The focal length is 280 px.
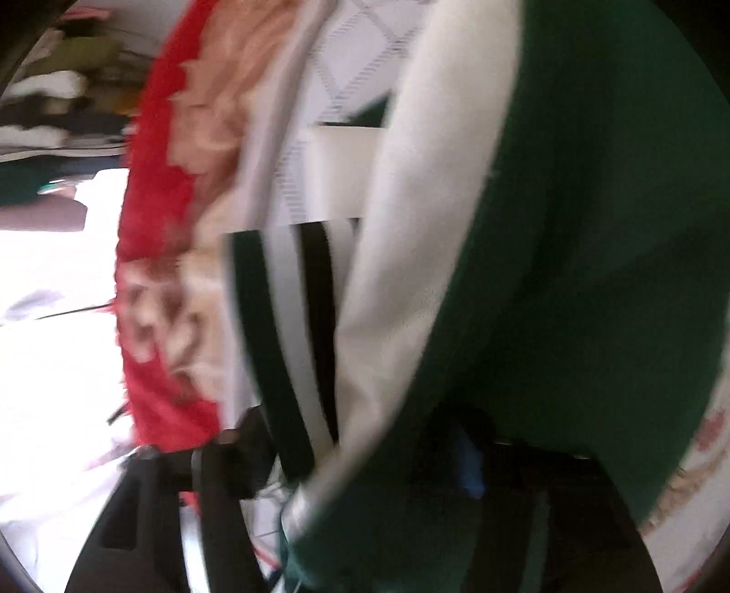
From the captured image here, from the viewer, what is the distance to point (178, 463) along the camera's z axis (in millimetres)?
60

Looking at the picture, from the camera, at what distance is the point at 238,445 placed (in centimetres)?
6.9

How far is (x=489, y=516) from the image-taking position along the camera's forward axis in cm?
4.9

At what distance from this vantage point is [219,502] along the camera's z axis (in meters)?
0.048

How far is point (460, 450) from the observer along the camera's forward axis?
6.6cm

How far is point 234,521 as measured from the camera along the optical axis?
0.045 meters

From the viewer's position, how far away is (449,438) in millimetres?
71

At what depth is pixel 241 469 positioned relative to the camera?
0.208ft

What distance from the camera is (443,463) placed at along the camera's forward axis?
69mm

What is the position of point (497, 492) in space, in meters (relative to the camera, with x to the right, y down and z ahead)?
(0.033, 0.046, 0.052)
